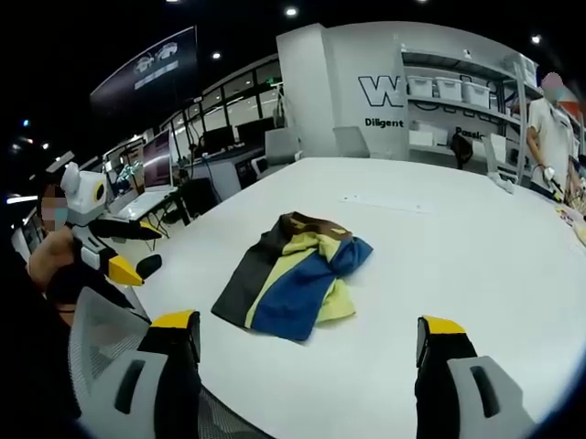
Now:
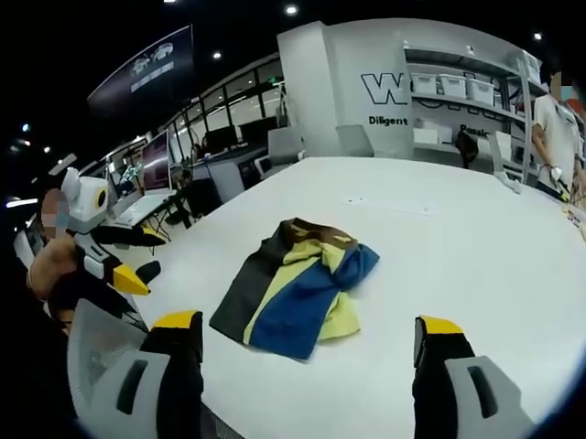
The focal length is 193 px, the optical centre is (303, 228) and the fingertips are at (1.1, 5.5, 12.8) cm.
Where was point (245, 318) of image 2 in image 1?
[247, 304]
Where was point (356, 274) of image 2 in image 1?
[351, 262]
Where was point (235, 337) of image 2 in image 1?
[237, 322]
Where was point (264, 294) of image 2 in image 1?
[264, 282]
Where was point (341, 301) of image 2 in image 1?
[337, 287]
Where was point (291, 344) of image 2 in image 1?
[291, 327]
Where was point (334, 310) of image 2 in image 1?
[331, 295]
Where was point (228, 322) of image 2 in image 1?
[230, 308]
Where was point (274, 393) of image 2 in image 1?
[274, 375]
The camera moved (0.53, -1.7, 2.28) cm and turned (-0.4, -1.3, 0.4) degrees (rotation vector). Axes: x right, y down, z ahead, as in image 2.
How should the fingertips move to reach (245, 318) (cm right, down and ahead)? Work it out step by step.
Same point in image 1: (247, 304)
Lens distortion: too large to triangulate
Estimated depth ≈ 27.5 cm
Right of the camera ≈ -9.2 cm
Down from the camera ≈ 14.4 cm
From the fingertips = (right, down, depth) − fingertips = (-9.2, 14.4, 27.5) − (1.1, 5.5, 12.8) = (-10.3, 8.9, 14.7) cm
Would closing now pinch that exact spot? no
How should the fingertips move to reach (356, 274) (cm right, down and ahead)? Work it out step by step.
Same point in image 1: (351, 262)
Lens distortion: small
With the camera's turn undone = (351, 262) rotated by (0.4, 1.3, -0.4) degrees = (356, 260)
Disparity in y = 260 − 274 = -14 px
Pixels from centre = 260 − 228 = 32 px
Depth = (focal length × move down − pixels from centre × move ahead) / disparity = (193 × (-1.7) − 32 × 2.28) / (-14) = (-328.1 − 72.96) / (-14) = -401.06 / (-14) = 28.6 cm
Right of the camera ≈ 8.2 cm
Down from the camera ≈ 7.0 cm
From the fingertips = (right, down, depth) − fingertips = (8.2, 7.0, 28.6) − (1.1, 5.5, 12.8) = (7.1, 1.5, 15.8) cm
Would closing now pinch that exact spot? no
